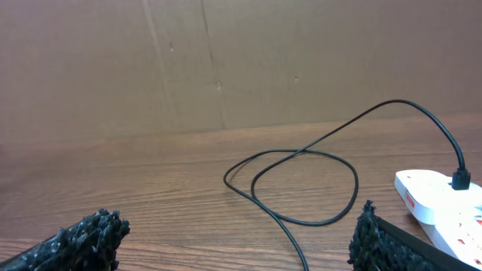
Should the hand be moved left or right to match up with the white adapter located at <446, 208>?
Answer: right
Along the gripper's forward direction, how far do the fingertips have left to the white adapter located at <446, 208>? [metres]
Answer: 0.129
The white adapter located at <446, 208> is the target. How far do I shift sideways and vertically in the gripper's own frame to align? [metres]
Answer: right 0.217, down 0.105
